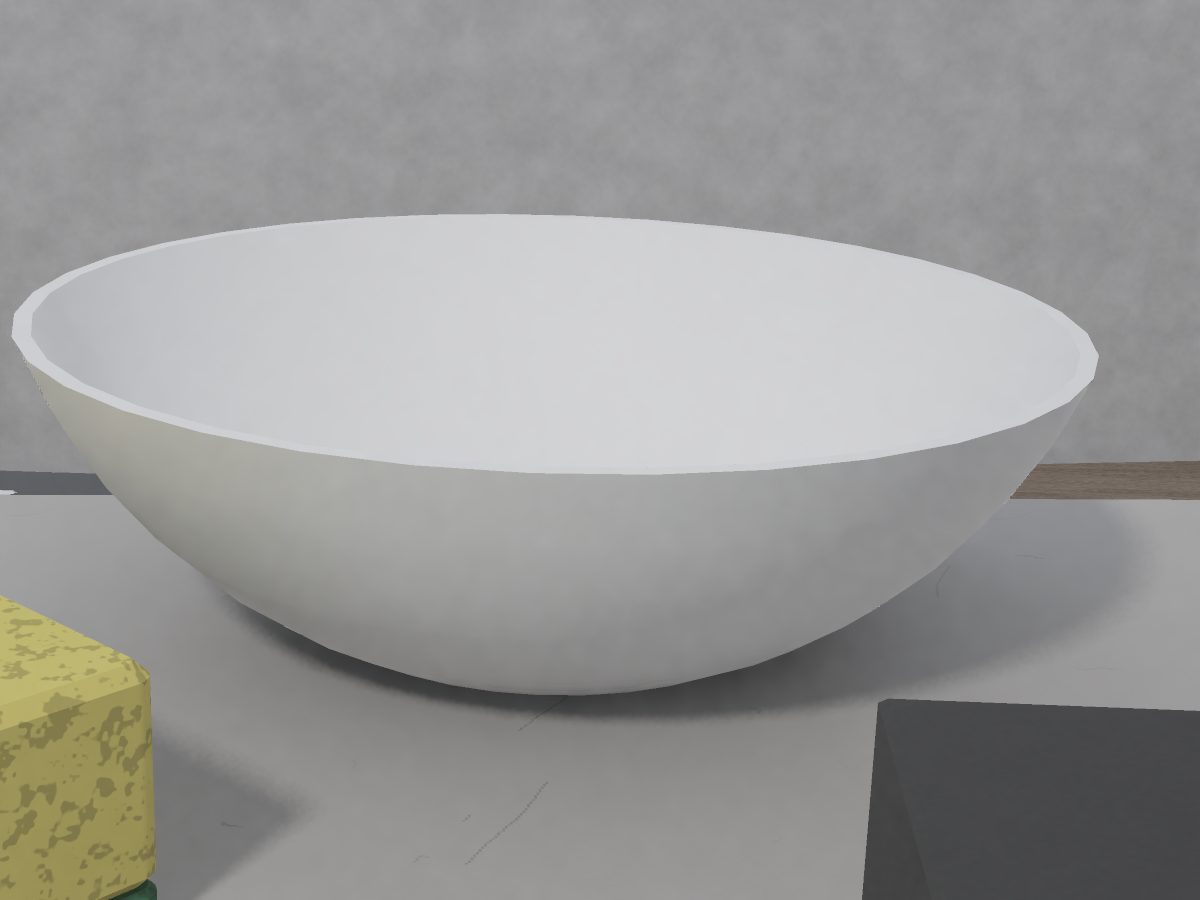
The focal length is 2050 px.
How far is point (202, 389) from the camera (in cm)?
39.4
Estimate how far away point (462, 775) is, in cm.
30.5
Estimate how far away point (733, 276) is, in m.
0.435
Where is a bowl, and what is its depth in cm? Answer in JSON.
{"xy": [554, 390], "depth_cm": 43.3}
